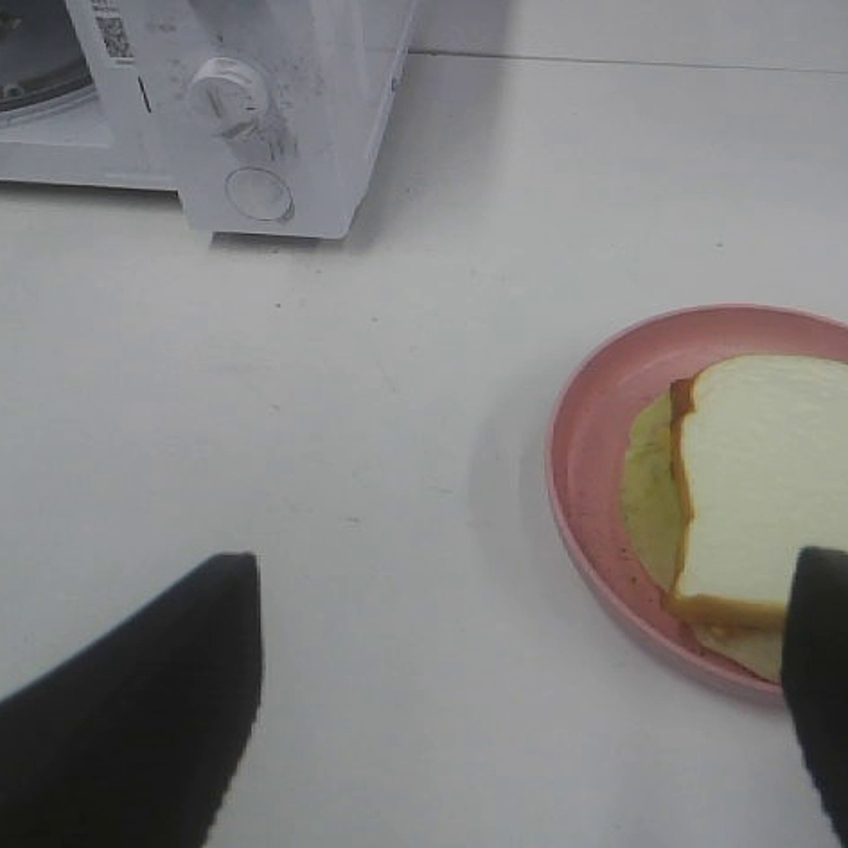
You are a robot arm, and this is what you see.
Question: The sandwich near (795,498) vs the pink plate near (597,408), closer to tool tip?
Answer: The sandwich.

